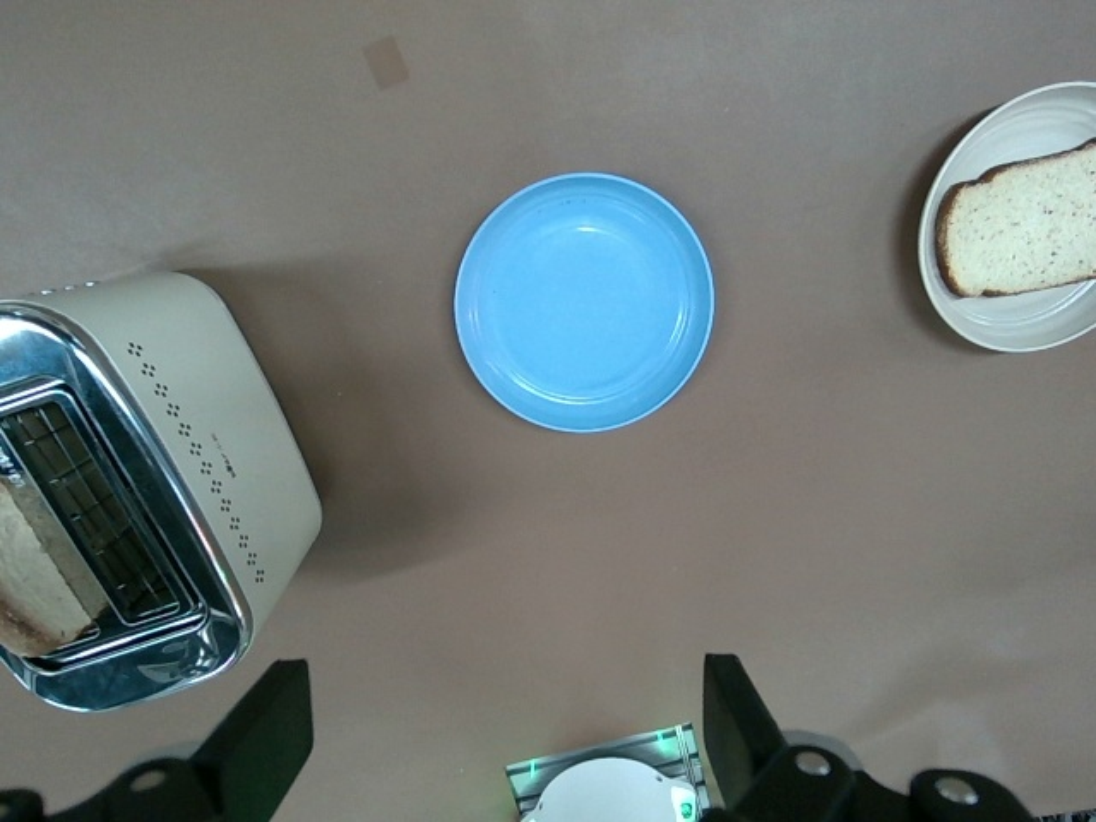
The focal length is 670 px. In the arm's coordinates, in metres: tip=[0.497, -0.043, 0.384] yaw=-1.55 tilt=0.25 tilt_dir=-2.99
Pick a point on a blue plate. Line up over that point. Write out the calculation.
Blue plate: at (584, 300)
Going straight down, the gripper lands at: (523, 338)
Gap right in the picture ≈ 0.049 m
Gap up in the picture ≈ 0.029 m
Picture right, in the arm's axes = (cos(yaw), sin(yaw)) = (cos(-1.55), sin(-1.55)) = (0.021, -1.000)
Picture up, in the arm's axes = (-sin(yaw), cos(yaw)) = (1.000, 0.021)
Move = gap right · picture right + gap up · picture up = 0.049 · (0.021, -1.000) + 0.029 · (1.000, 0.021) = (0.030, -0.048) m
New position = tip + move = (0.497, -0.043) + (0.030, -0.048) = (0.527, -0.091) m
Length of the move = √(0.030² + (-0.048)²) = 0.057 m
Already lined up (within 0.02 m)? 0.057 ≥ 0.02, so no
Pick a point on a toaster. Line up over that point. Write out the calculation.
Toaster: at (154, 466)
Going straight down, the gripper lands at: (523, 338)
Gap right in the picture ≈ -0.205 m
Gap up in the picture ≈ -0.029 m
Picture right, in the arm's axes = (cos(yaw), sin(yaw)) = (cos(-1.55), sin(-1.55)) = (0.021, -1.000)
Picture up, in the arm's axes = (-sin(yaw), cos(yaw)) = (1.000, 0.021)
Move = gap right · picture right + gap up · picture up = -0.205 · (0.021, -1.000) + (-0.029) · (1.000, 0.021) = (-0.033, 0.204) m
New position = tip + move = (0.497, -0.043) + (-0.033, 0.204) = (0.464, 0.161) m
Length of the move = √((-0.033)² + 0.204²) = 0.207 m
Already lined up (within 0.02 m)? 0.207 ≥ 0.02, so no
